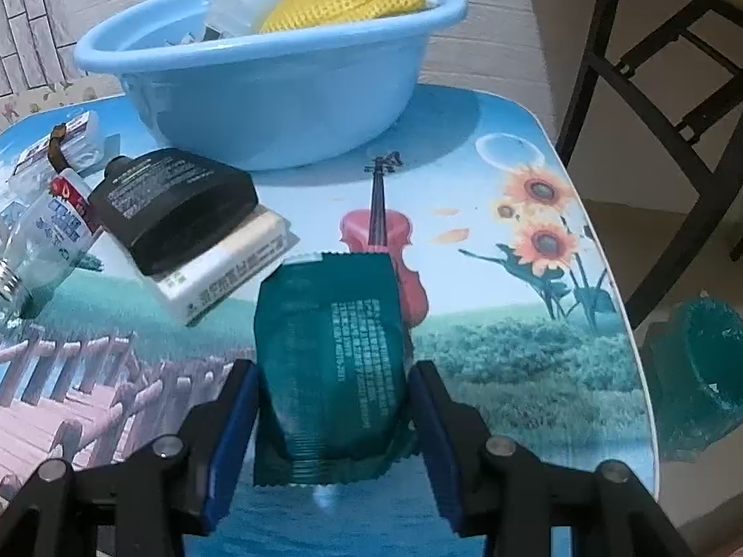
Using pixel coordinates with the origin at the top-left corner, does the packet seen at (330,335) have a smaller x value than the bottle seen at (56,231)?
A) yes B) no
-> B
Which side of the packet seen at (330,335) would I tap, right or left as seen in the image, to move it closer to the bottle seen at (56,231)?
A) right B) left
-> A
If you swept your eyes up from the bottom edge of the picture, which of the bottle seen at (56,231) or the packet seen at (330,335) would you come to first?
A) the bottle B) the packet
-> B
